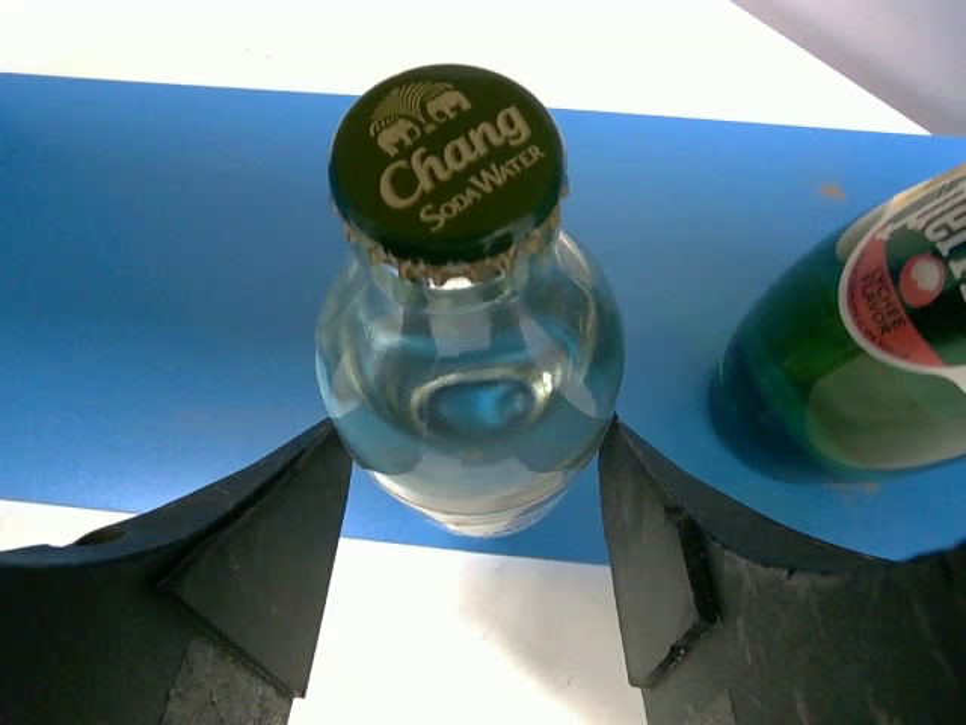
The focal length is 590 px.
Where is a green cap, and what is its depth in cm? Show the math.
Position in the image: (447, 166)
Edges: (329, 164), (565, 164)
Size in the image = 565 − 329 = 236 px
Actual size ≈ 2.6 cm
Depth = focal length × actual size / size in the image = 590 × 2.6 / 236 = 6.5 cm
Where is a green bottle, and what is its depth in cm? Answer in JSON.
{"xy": [839, 381], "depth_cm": 14.8}
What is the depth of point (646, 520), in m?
0.100
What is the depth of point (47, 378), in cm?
23.3
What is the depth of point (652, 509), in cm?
9.5
